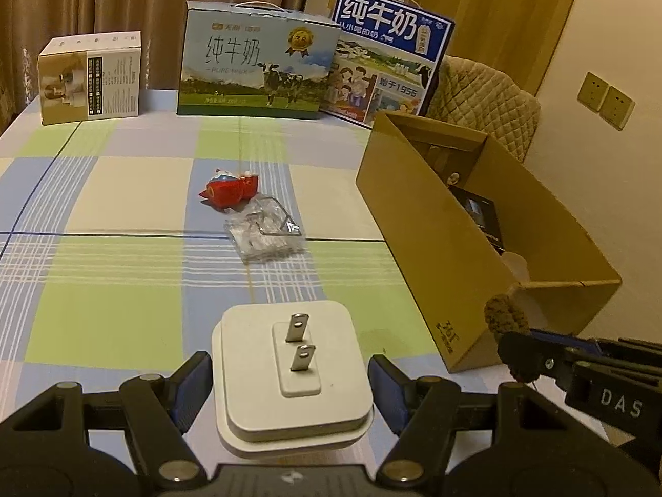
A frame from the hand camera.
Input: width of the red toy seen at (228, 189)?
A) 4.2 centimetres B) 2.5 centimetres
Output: A
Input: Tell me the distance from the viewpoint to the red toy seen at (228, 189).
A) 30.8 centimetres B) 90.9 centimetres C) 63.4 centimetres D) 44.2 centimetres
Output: D
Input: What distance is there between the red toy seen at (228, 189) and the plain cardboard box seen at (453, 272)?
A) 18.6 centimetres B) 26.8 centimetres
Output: B
